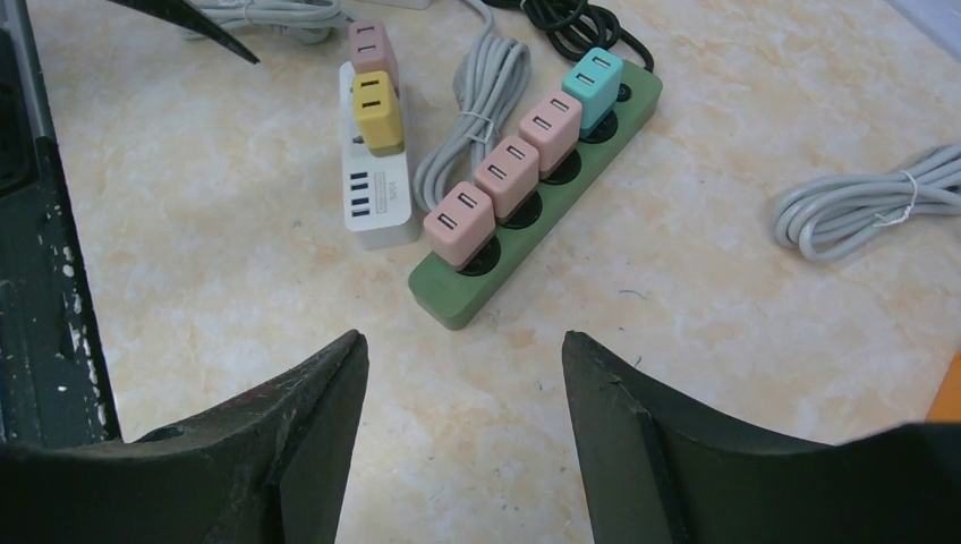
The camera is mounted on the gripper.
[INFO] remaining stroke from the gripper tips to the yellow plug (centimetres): 22.2
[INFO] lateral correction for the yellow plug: left
